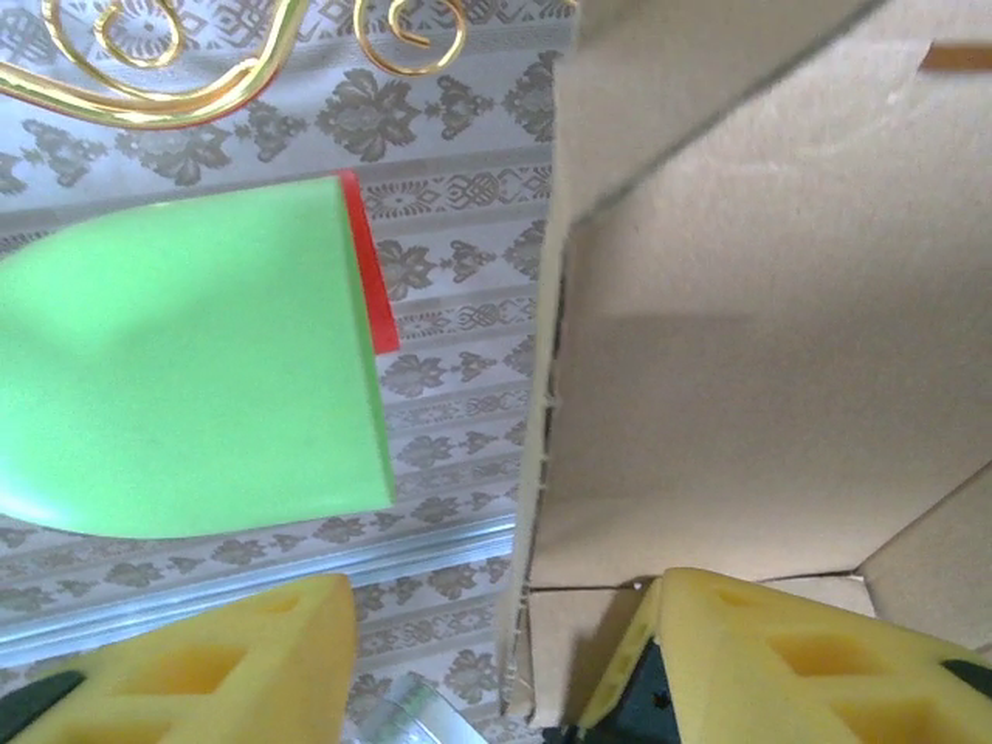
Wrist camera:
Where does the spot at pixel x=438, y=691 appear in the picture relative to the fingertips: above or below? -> Below.
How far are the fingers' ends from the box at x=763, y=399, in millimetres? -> About 77 mm.
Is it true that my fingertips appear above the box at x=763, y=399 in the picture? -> No.
